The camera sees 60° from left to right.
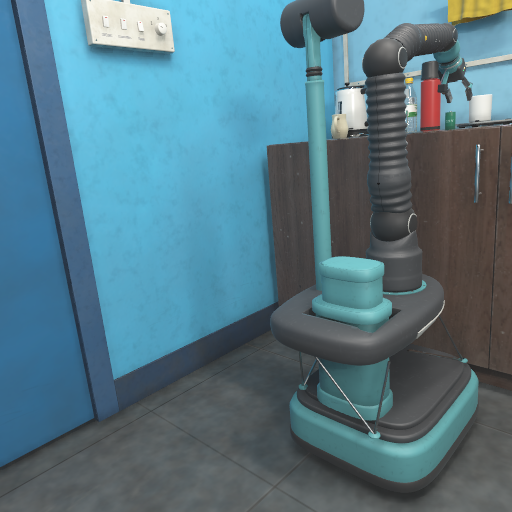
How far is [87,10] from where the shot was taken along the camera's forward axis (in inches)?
50.45

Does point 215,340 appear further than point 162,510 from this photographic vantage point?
Yes

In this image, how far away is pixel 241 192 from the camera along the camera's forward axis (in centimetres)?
186.2

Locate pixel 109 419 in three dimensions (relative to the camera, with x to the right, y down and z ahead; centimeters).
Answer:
(-49.7, 55.4, 149.6)

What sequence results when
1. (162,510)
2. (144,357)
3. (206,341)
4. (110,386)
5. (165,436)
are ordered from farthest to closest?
(206,341) > (144,357) > (110,386) > (165,436) > (162,510)

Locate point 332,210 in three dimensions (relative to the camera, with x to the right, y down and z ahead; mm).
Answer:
(298, -177, 1717)

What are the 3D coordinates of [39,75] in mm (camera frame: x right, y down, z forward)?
(-603, -503, 1229)

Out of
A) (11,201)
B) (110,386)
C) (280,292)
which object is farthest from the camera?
(280,292)

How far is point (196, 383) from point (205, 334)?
207 millimetres

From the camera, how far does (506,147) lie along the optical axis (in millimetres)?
1261

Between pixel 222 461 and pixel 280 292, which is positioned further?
pixel 280 292

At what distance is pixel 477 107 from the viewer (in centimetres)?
166.8

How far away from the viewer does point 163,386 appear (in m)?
1.663

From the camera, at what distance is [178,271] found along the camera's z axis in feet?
5.464

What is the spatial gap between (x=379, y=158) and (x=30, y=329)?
110.3 cm

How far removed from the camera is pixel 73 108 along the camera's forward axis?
131.4cm

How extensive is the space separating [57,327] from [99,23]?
924 mm

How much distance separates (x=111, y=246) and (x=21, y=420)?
58.4cm

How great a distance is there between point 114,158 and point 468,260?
46.57 inches

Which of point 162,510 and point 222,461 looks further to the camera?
point 222,461

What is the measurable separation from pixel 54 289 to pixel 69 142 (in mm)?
444

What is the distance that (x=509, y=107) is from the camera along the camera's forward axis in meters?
1.757

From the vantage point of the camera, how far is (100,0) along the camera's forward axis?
130.3cm
